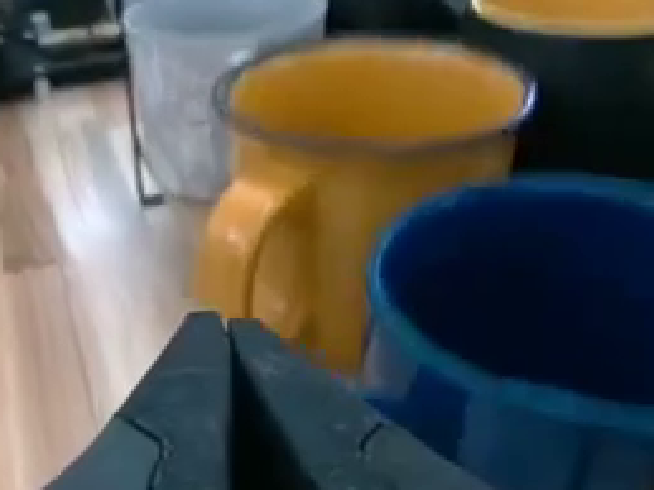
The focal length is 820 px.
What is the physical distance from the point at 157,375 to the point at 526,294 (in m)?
0.21

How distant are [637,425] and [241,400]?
4.93 inches

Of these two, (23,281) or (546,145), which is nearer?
(546,145)

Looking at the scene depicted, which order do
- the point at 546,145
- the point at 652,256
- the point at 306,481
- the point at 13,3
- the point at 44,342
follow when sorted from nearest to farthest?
the point at 306,481
the point at 652,256
the point at 546,145
the point at 44,342
the point at 13,3

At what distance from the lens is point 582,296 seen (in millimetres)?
280

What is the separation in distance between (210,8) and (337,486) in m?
0.42

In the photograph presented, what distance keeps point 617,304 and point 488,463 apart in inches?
3.80

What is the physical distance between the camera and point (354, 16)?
1.416ft

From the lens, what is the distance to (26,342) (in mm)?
407

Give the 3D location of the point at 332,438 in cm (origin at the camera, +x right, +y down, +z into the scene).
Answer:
(0.0, 1.6, 7.2)

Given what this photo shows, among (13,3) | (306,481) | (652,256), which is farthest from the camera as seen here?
(13,3)

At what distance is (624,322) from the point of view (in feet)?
0.91

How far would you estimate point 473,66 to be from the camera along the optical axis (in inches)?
12.90

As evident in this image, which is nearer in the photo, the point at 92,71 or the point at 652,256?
the point at 652,256

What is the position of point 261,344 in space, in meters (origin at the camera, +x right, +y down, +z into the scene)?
(-0.008, 0.012, 0.096)

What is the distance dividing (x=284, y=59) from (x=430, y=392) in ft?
0.60

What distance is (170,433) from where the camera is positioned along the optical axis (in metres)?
0.07

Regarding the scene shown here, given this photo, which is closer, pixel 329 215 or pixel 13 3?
pixel 329 215

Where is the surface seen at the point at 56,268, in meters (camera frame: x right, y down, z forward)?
(-0.161, 0.015, 0.469)

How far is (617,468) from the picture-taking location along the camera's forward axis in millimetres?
191

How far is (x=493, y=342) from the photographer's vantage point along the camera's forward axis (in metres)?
0.29

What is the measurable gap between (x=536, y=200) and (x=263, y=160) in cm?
8.7

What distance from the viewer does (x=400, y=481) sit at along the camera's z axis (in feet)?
0.21
